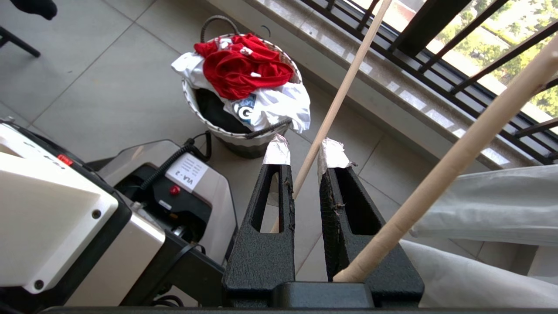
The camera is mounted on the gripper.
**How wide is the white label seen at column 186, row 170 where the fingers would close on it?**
9.7 cm

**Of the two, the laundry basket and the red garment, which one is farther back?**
The laundry basket, it's more distant.

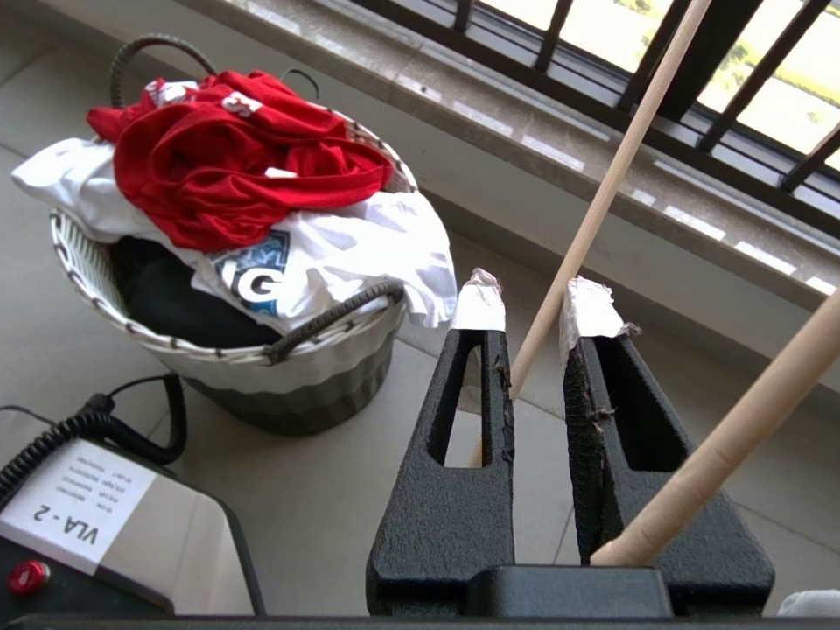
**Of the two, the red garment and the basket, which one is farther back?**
The basket, it's more distant.

